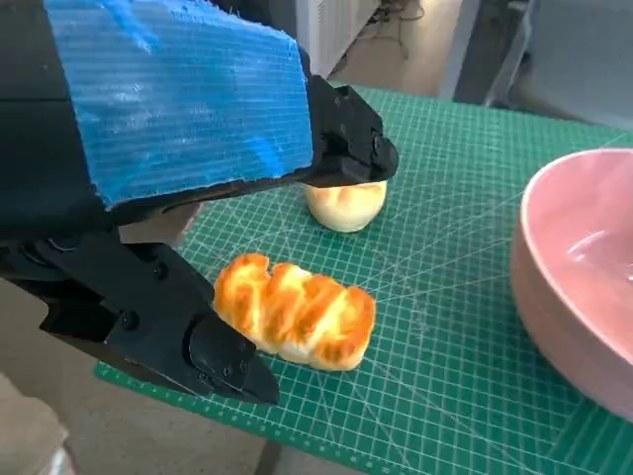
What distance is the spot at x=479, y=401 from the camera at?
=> 250 mm
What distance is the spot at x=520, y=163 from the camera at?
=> 411 mm
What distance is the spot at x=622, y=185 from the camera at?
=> 275 mm
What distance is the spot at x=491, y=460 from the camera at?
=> 228 mm
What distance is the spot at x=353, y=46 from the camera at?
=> 2155 mm
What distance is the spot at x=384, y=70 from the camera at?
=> 1975 mm
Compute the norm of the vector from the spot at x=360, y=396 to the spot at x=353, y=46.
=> 2250 mm
